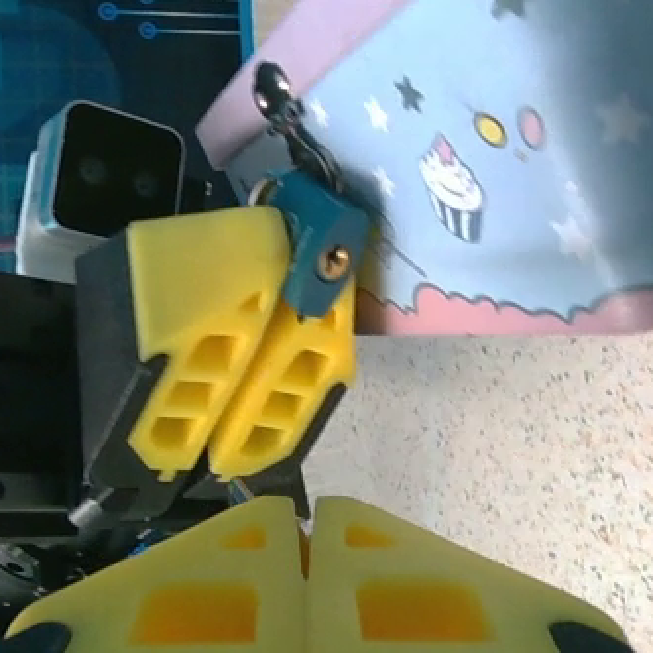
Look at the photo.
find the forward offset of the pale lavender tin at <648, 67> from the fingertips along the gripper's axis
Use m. 0.036 m forward.
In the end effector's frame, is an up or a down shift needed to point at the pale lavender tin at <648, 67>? Move the gripper up.
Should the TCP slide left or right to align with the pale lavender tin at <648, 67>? That's right.
